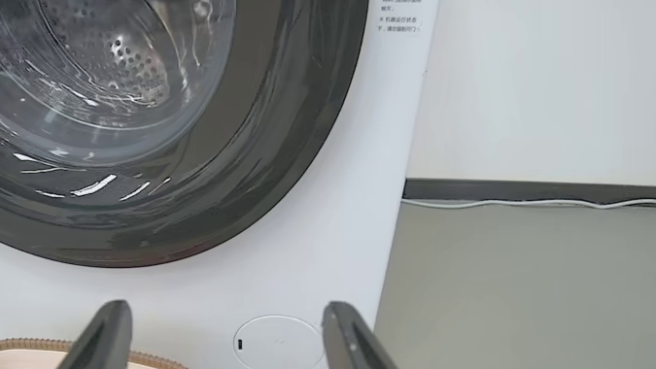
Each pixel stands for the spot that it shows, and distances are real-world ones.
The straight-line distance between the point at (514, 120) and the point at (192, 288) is 656 millimetres.
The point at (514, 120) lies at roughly 924 millimetres from the camera.
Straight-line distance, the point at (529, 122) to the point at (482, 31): 177 millimetres.
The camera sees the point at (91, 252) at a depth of 418 millimetres.
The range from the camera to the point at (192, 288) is 481 millimetres.
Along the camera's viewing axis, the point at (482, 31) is 861 millimetres out.
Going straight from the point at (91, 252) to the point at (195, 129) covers 162 millimetres.
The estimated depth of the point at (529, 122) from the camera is 926 millimetres.
